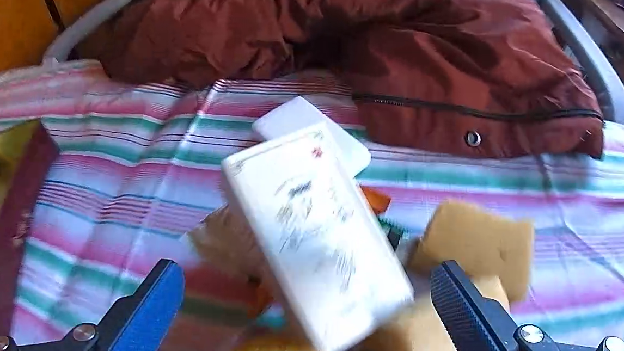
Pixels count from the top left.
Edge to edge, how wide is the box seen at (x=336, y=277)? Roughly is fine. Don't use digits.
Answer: two inches
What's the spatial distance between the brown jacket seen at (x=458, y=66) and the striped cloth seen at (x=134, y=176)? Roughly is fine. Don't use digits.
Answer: thirteen inches
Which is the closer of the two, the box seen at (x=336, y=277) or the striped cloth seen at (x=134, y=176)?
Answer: the box
